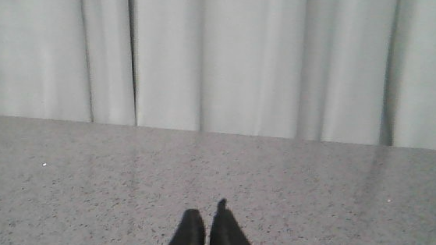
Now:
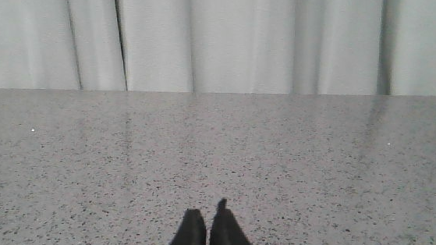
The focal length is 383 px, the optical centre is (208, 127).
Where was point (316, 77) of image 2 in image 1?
[320, 124]
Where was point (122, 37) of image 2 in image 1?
[136, 75]
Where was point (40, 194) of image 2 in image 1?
[49, 236]
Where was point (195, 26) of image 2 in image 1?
[206, 68]
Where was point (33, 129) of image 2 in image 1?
[44, 164]
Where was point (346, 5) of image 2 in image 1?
[352, 59]
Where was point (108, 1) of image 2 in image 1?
[124, 42]
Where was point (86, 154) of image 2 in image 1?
[94, 193]
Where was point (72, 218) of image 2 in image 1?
out of view
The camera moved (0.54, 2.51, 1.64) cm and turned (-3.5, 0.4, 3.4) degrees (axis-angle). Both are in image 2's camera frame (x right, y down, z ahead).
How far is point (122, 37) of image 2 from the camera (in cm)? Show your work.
In image 1: (136, 75)
Lens distortion: small
Without the rotation = (136, 75) rotated by (3.5, -0.4, -3.4) degrees = (129, 55)
Shift in y = 55 − 37 = 18 px
Pixels from centre = 55 − 127 = -72 px
Depth = (focal length × move down − pixels from centre × move ahead) / shift = (383 × 2.51 − (-72) × 1.64) / 18 = (961.33 − (-118.08)) / 18 = 1079.41 / 18 = 60.0 cm
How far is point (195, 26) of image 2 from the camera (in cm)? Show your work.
In image 1: (206, 68)
Lens distortion: small
Without the rotation = (206, 68) rotated by (3.5, -0.4, -3.4) degrees = (199, 44)
Shift in y = 44 − 26 = 18 px
Pixels from centre = 44 − 127 = -83 px
Depth = (focal length × move down − pixels from centre × move ahead) / shift = (383 × 2.51 − (-83) × 1.64) / 18 = (961.33 − (-136.12)) / 18 = 1097.45 / 18 = 61.0 cm
